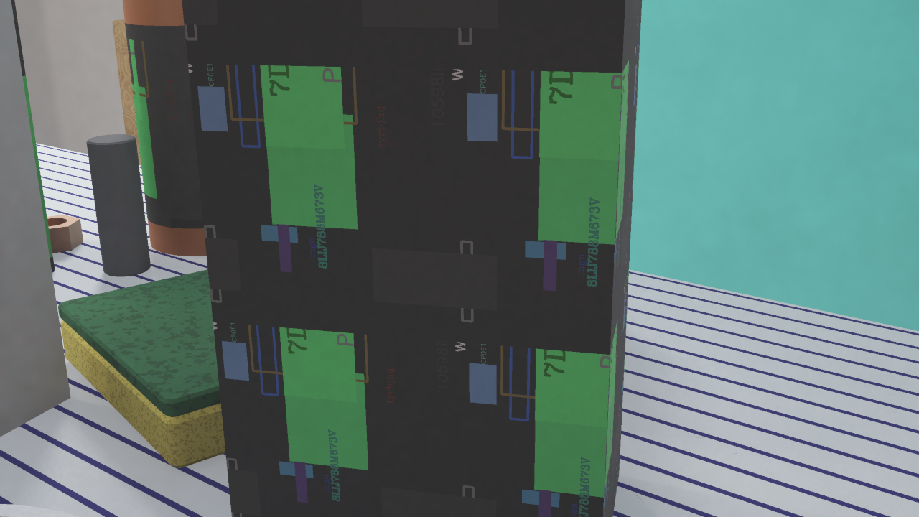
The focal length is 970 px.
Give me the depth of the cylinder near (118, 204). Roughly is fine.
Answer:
46 cm.
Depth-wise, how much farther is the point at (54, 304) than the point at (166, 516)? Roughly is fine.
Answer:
Just about 6 cm.
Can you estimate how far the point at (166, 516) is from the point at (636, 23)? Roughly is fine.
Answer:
19 cm or so.
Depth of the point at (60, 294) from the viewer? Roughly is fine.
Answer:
About 45 cm from the camera.
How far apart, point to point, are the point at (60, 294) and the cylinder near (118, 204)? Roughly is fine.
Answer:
Close to 5 cm.
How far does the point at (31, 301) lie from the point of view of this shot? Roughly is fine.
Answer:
Approximately 33 cm.
